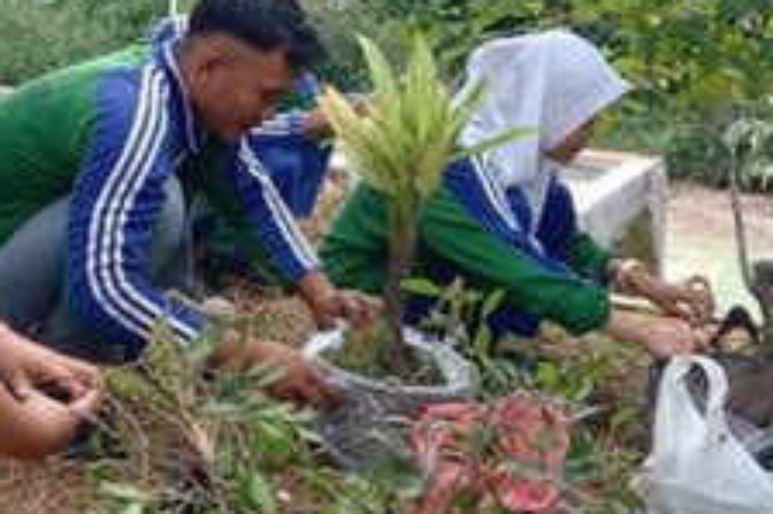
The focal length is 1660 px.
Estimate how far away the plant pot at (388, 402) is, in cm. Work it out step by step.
Edges: (312, 361), (469, 362)
True size: about 22.8 cm
Size in the image = sqrt((469 - 312)^2 + (362 - 361)^2) = 157 px
Distance = focal length * true size / size in the image = 1660 * 22.8 / 157 = 241.1 cm
